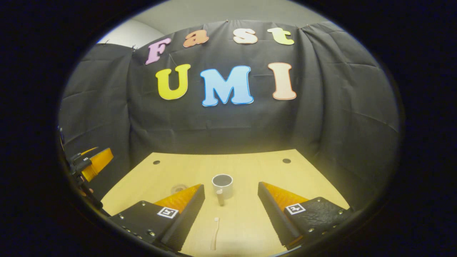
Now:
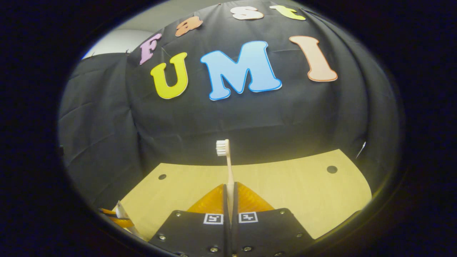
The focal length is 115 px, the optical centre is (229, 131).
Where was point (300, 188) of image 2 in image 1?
[262, 169]
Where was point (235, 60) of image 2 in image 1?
[225, 79]
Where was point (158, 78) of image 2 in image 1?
[162, 81]
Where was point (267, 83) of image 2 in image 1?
[243, 99]
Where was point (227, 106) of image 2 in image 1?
[214, 111]
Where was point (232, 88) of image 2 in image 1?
[220, 99]
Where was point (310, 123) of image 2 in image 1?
[271, 127]
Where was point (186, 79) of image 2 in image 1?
[186, 86]
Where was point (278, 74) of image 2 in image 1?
[253, 93]
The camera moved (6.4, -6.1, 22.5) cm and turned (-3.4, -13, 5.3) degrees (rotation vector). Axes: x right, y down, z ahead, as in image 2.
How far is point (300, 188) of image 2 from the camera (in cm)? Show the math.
Match in image 1: (262, 169)
Lens distortion: too large to triangulate
Estimated depth ≈ 31.2 cm
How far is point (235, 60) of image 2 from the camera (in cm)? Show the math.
Match in image 1: (225, 79)
Lens distortion: too large to triangulate
Estimated depth ≈ 44.5 cm
